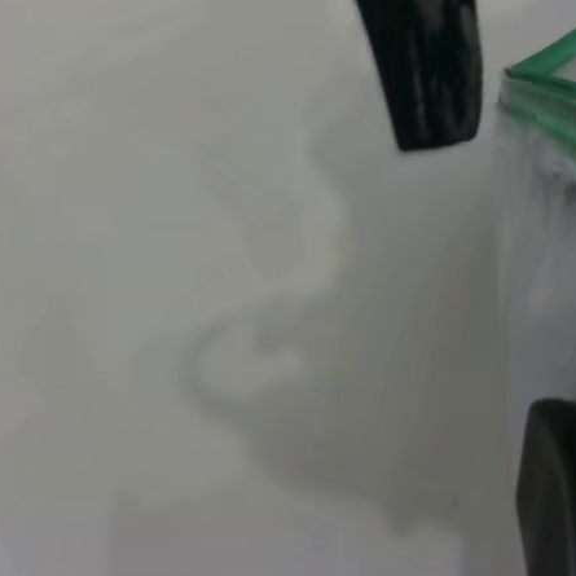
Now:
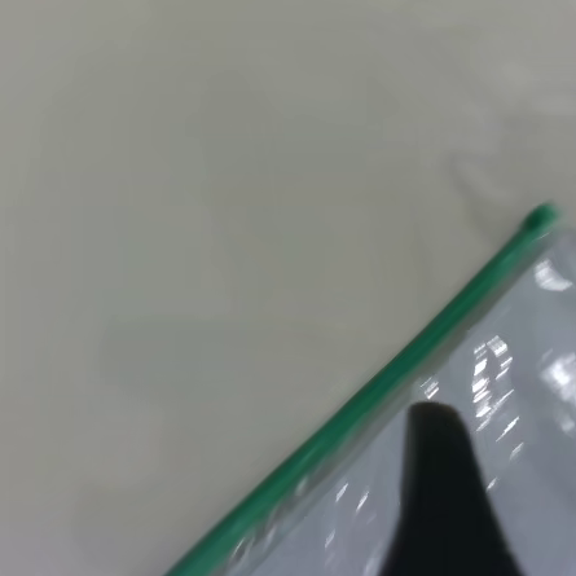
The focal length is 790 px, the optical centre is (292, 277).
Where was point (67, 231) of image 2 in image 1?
out of view
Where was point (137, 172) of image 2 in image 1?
out of view
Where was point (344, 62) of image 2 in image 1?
[140, 112]
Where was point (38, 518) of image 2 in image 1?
out of view
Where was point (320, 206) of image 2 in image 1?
[162, 308]
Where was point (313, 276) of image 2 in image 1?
[178, 406]
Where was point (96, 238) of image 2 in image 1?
out of view
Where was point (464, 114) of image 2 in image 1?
[290, 116]
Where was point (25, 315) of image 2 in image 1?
out of view
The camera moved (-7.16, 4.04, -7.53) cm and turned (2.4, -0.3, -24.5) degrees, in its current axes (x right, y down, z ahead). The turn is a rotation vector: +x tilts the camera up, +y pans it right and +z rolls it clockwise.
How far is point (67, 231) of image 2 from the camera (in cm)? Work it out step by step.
Same point in image 1: out of view, so can't triangulate
Depth by eye ~ 38.1 cm
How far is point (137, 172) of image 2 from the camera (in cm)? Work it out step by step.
Same point in image 1: out of view, so can't triangulate
Depth by eye ~ 41.5 cm
